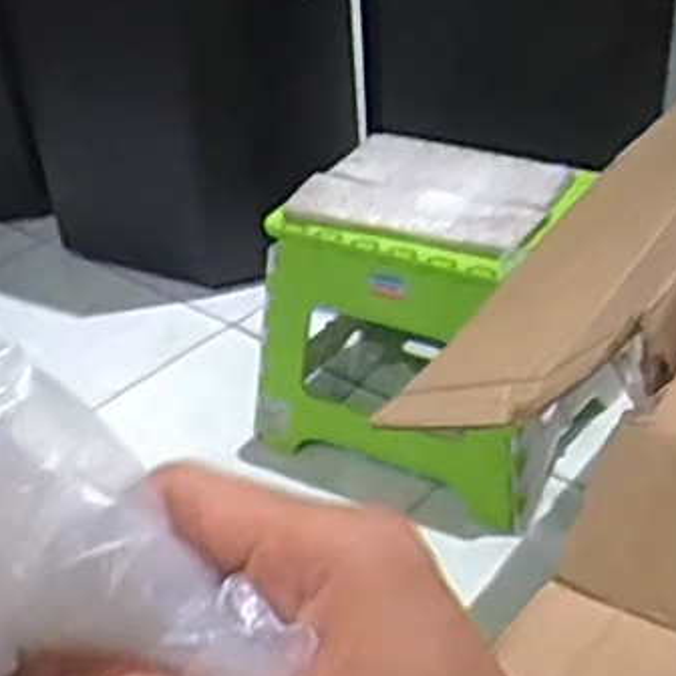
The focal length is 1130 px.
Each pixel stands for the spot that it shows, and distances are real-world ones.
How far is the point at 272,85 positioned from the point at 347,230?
470mm

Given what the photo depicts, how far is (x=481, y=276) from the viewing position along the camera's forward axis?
0.96m

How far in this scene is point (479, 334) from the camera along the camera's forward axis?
2.500 ft

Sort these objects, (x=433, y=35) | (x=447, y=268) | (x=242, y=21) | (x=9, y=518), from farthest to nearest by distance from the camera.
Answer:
(x=242, y=21), (x=433, y=35), (x=447, y=268), (x=9, y=518)

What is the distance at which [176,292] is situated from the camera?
146.7 cm

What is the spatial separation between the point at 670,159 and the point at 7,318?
0.90 meters

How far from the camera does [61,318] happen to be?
1.48 metres

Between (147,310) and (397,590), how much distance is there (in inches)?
49.24

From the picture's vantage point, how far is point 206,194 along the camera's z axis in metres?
1.41

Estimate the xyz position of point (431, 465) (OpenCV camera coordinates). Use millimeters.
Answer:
(90, 123, 1077)

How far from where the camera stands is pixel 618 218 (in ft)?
2.81

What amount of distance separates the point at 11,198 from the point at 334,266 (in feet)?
2.57

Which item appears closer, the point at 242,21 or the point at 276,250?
the point at 276,250

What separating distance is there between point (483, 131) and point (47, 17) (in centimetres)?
60.0

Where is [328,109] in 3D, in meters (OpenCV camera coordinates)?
(-0.013, -0.300, 1.524)

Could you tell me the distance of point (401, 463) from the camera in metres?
1.11

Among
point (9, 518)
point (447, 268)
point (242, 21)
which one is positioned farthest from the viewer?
point (242, 21)

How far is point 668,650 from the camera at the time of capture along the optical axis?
52.2 centimetres

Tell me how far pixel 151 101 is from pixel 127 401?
37.0 centimetres

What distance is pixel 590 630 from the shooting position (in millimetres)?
534

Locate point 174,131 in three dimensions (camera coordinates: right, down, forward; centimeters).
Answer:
(-19.9, -24.8, 139.0)

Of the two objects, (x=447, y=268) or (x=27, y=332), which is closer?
(x=447, y=268)

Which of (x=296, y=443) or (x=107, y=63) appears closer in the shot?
(x=296, y=443)
